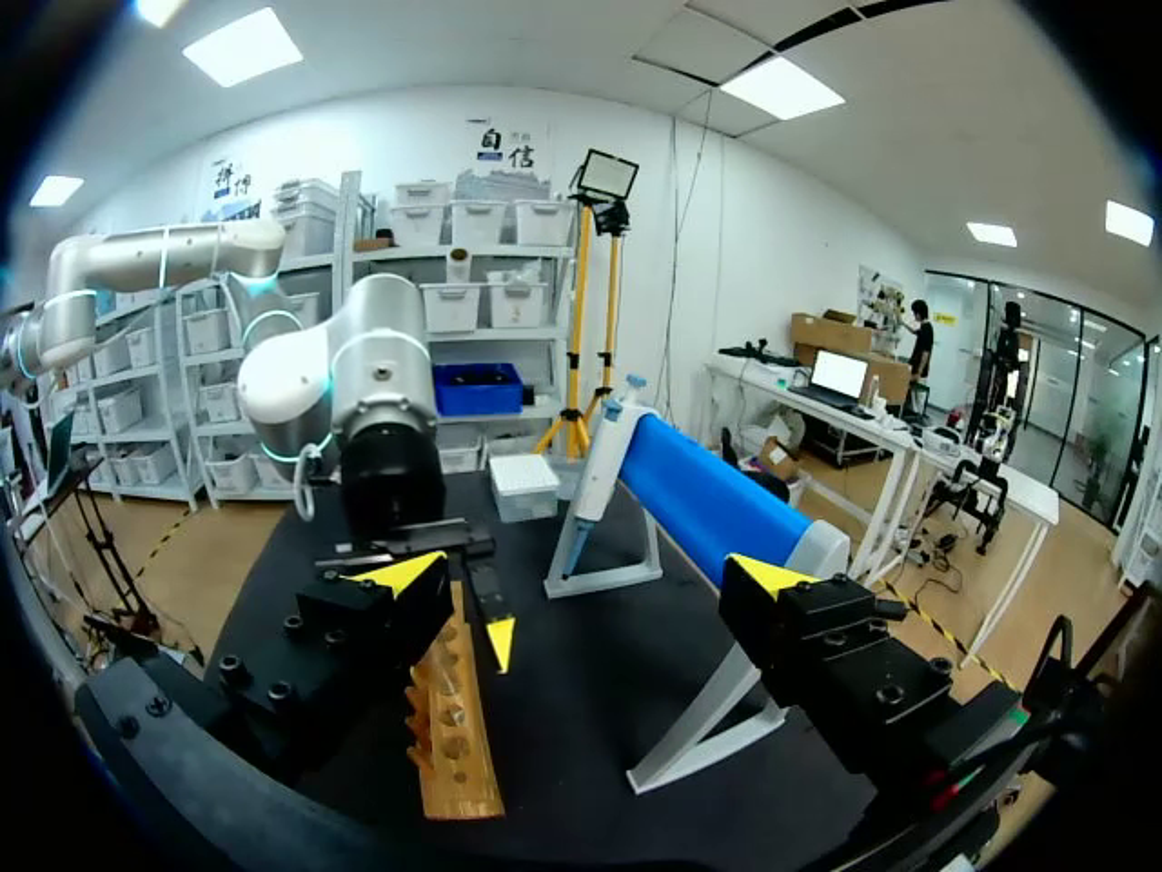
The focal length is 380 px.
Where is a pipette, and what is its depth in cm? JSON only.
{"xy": [601, 455], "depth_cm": 35.0}
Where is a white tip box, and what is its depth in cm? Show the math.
Pixel: (527, 480)
Opposite edges: (492, 491), (560, 480)
Size in pixels = √((560 − 492)² + (491 − 480)²) = 69 px
Physical size ≈ 11.7 cm
Depth = focal length × physical size / size in pixels = 380 × 11.7 / 69 = 64.4 cm
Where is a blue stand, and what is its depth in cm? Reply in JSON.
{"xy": [701, 502], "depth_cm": 25.0}
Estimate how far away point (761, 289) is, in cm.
279.3
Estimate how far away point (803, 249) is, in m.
2.795
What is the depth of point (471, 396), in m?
1.795
